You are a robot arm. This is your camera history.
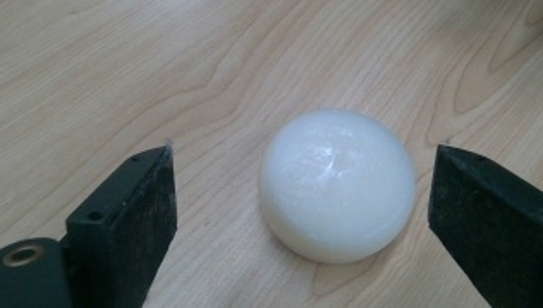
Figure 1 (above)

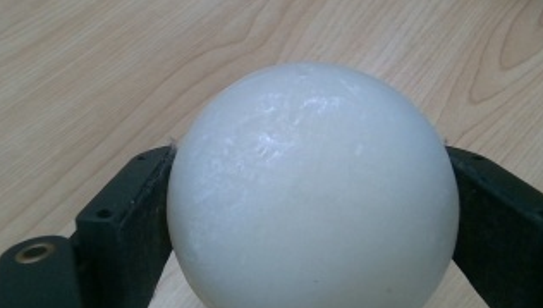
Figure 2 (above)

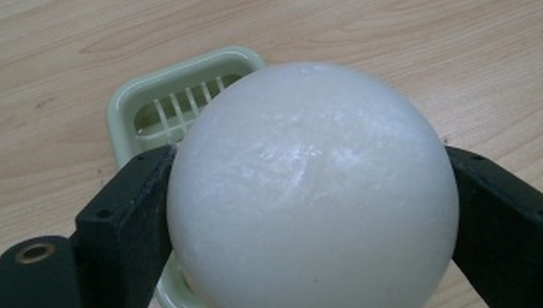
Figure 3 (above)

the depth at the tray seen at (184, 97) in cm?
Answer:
19.6 cm
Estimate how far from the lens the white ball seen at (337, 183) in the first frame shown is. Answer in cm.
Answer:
14.8 cm
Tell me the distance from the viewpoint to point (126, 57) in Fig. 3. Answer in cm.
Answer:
22.6 cm
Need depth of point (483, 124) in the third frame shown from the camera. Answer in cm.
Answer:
21.3 cm
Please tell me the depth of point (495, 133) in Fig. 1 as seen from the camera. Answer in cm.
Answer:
20.0 cm
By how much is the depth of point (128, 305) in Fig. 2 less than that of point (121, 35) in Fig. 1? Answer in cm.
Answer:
16.2 cm
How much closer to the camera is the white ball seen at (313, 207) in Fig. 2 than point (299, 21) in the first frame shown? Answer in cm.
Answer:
16.6 cm
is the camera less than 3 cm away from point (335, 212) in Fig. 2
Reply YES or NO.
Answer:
NO
